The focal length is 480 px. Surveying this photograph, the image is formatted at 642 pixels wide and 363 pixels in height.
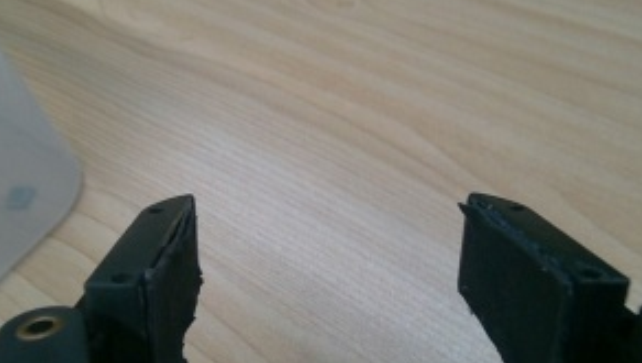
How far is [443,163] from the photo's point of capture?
196 millimetres

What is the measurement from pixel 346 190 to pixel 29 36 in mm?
208

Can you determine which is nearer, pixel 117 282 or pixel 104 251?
pixel 117 282

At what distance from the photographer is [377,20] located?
25.2cm

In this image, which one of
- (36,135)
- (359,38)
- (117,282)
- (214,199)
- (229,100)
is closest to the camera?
(117,282)

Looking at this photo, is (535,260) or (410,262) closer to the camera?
(535,260)

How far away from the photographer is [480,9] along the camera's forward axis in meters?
0.253

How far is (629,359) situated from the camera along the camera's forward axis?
0.068m

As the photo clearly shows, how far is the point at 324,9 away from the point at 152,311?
22.5cm

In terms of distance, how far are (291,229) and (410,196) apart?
4.8cm

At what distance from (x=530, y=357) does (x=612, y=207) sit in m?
0.128

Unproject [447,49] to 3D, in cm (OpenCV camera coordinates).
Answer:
(6.0, -6.4, 23.6)

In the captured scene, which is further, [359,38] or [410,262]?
[359,38]

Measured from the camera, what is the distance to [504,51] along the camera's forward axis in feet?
0.766

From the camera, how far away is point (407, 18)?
0.252 meters

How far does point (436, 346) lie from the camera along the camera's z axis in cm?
15.4

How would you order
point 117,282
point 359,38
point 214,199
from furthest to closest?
point 359,38 → point 214,199 → point 117,282

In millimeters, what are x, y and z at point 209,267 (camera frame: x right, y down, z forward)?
(-41, 32, 173)

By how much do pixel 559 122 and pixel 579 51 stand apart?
4.8 cm

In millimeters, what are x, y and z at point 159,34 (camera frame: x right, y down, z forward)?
(-88, -80, 256)

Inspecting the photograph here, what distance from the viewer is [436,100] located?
217 millimetres

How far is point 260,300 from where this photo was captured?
165 mm

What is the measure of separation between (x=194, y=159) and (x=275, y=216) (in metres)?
0.047
